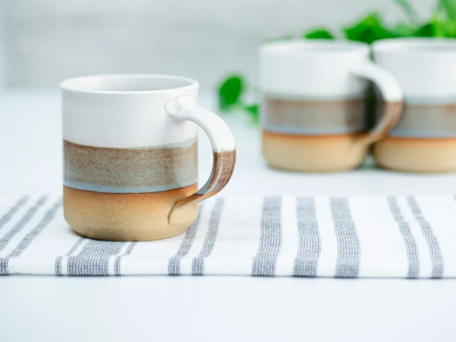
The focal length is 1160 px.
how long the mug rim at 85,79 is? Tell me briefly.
close to 8.7 centimeters
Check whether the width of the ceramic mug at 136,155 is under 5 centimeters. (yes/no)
No.
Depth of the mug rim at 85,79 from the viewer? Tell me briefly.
Its depth is about 73.3 centimeters.
